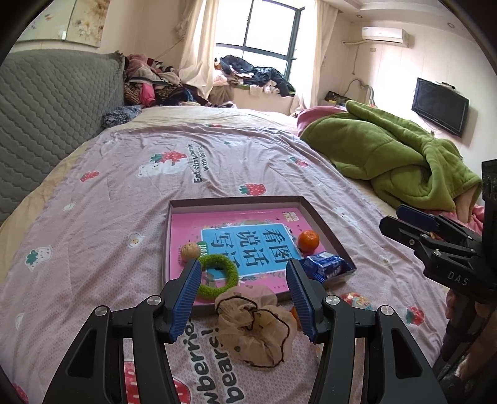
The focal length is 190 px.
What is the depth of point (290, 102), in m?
2.646
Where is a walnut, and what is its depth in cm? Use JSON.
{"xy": [190, 250], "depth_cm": 27.9}
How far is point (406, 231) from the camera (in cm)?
12.5
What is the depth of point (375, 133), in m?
0.584
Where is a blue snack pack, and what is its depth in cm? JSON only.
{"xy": [325, 268], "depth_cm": 25.8}
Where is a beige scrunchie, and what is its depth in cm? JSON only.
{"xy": [255, 326], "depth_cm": 19.8}
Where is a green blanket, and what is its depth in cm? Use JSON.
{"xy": [388, 162], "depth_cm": 55.1}
